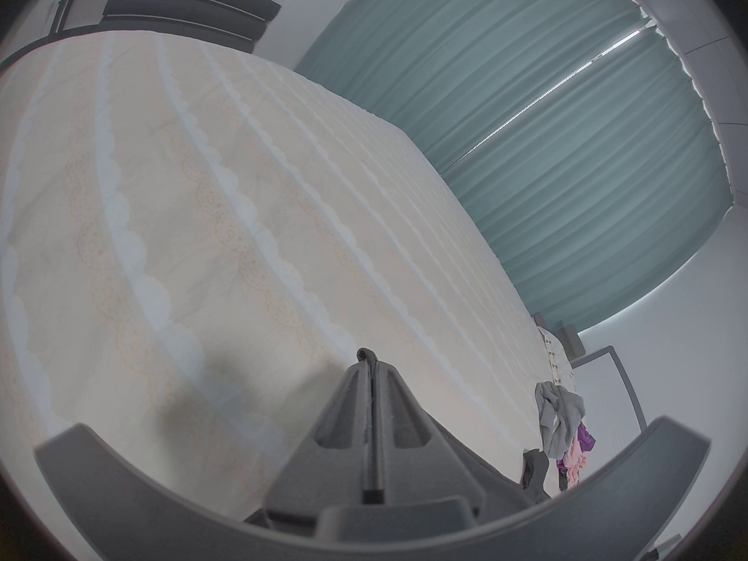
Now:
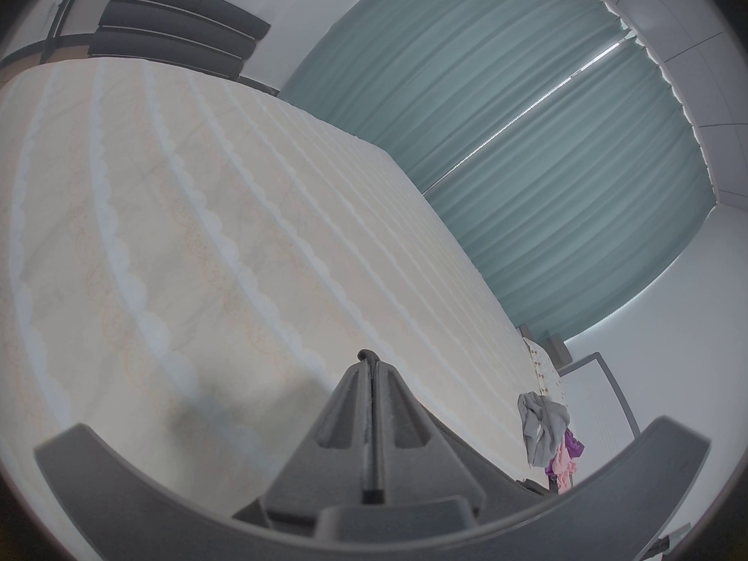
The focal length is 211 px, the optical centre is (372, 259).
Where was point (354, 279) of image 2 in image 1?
[382, 251]
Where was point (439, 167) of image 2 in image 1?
[457, 147]
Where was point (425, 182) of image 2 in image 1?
[442, 163]
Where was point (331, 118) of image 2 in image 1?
[346, 98]
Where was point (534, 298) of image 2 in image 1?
[550, 287]
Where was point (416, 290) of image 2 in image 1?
[442, 268]
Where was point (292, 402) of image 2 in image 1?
[317, 385]
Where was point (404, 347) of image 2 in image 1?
[433, 326]
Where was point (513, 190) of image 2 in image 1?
[533, 174]
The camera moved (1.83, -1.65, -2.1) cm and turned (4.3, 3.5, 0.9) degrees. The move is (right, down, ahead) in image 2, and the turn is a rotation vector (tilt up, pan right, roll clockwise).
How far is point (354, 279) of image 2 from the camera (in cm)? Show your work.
In image 1: (382, 251)
Lens distortion: small
Corrected for the turn = (382, 251) rotated by (-4.3, -3.5, -0.9) degrees = (369, 267)
Disparity in x = 369 - 354 = 15 px
Pixels from centre = 369 - 372 = -3 px
Depth = (focal length * move right - pixels from centre * move ahead) / disparity = (211 * 1.83 - (-3) * (-2.1)) / 15 = (386.13 - 6.3) / 15 = 379.83 / 15 = 25.3 cm
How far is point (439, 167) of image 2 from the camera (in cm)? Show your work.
In image 1: (457, 147)
Lens distortion: too large to triangulate
Estimated depth ~ 138.0 cm
